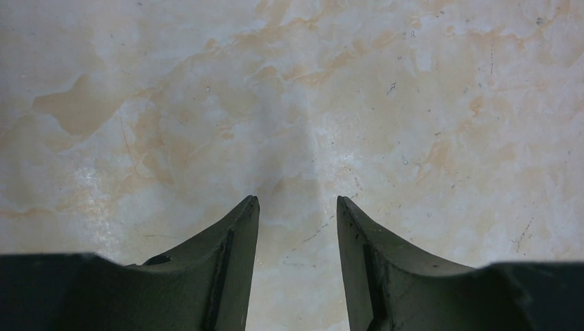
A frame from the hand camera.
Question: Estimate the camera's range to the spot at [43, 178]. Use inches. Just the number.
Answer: 6.3

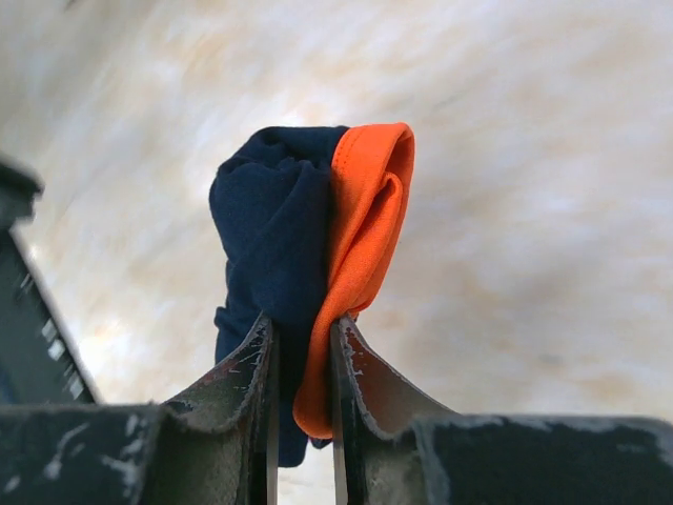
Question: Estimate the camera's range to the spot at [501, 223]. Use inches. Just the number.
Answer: 10.0

